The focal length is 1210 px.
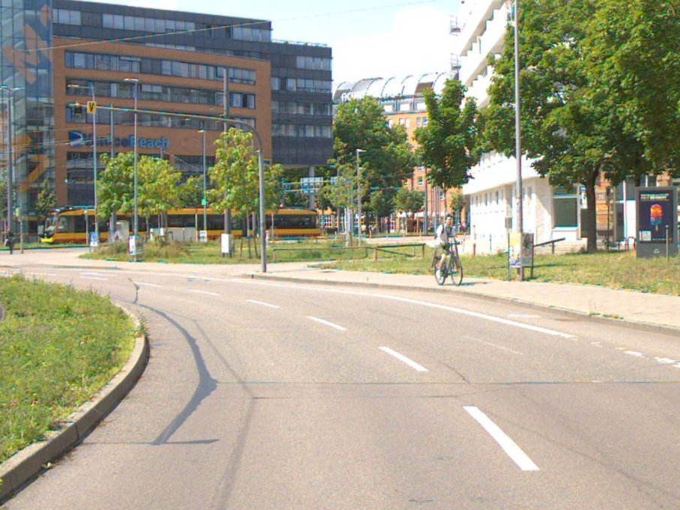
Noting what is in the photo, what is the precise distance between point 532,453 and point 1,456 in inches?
145

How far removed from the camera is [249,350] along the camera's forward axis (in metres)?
17.0

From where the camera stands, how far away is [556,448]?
9.02 m

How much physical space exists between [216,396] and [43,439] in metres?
3.67

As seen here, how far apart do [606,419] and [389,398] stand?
2.28m

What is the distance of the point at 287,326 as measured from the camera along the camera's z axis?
21484 mm

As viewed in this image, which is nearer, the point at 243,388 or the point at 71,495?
the point at 71,495

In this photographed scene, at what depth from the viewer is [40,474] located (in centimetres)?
784

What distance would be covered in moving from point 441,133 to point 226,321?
19120 mm

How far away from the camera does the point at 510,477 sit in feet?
25.8

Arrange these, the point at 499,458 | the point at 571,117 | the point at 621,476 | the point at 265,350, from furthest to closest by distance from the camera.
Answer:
1. the point at 571,117
2. the point at 265,350
3. the point at 499,458
4. the point at 621,476

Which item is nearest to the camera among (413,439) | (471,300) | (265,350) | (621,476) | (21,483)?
(21,483)

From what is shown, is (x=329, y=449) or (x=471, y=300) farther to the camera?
(x=471, y=300)

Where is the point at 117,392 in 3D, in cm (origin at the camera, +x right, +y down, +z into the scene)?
(-205, 121, 1129)

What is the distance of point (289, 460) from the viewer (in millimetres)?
8641

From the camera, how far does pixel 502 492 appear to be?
743 centimetres

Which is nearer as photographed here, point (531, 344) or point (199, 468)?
point (199, 468)

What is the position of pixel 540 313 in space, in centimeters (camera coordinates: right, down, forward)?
(413, 115, 2485)

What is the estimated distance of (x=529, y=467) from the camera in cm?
830

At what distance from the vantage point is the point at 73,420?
965cm

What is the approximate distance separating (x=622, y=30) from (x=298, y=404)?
68.5ft

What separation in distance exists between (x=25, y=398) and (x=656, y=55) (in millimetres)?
23982

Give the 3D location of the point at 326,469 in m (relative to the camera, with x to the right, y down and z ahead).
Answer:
(-0.09, 1.39, 8.25)
